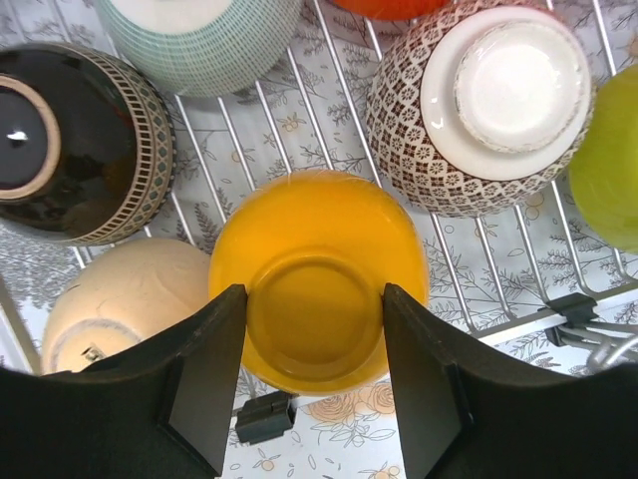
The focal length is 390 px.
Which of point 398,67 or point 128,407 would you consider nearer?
point 128,407

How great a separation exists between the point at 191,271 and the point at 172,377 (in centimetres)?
14.2

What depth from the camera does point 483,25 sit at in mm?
164

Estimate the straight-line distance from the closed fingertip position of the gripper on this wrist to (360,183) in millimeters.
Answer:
54

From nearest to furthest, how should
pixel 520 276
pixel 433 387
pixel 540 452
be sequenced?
pixel 540 452 → pixel 433 387 → pixel 520 276

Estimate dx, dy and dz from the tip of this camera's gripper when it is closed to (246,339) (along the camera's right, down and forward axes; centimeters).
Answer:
(-2.7, 1.9, 0.5)

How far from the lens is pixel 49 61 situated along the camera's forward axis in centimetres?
17.7

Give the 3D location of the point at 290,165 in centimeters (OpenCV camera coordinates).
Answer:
(-2.0, -5.4, 26.9)

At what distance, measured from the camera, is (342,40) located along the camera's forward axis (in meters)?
0.257

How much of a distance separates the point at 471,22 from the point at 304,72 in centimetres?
12.2

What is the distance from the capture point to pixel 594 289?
275 millimetres

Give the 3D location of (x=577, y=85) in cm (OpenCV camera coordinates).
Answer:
(10.5, -6.5, 15.8)

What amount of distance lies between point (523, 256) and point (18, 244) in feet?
1.194

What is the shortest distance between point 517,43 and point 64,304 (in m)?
0.232

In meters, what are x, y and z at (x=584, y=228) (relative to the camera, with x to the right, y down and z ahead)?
(0.184, -0.011, 0.269)

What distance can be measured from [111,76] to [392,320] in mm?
177

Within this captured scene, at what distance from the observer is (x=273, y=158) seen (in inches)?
10.61

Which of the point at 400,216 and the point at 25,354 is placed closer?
the point at 400,216

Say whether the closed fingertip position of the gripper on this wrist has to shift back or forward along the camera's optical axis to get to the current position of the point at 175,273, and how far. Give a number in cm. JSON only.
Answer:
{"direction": "forward", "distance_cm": 5.2}

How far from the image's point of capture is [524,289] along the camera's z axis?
277 millimetres

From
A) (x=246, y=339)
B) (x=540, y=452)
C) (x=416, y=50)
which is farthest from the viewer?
(x=416, y=50)

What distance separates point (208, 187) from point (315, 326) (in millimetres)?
161

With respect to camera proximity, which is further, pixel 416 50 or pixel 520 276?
pixel 520 276

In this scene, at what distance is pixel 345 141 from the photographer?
0.266m

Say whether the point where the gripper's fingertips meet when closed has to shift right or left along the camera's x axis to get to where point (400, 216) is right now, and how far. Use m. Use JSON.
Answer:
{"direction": "right", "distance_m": 0.036}

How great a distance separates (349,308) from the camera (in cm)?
14.6

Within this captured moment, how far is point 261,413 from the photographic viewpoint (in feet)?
0.686
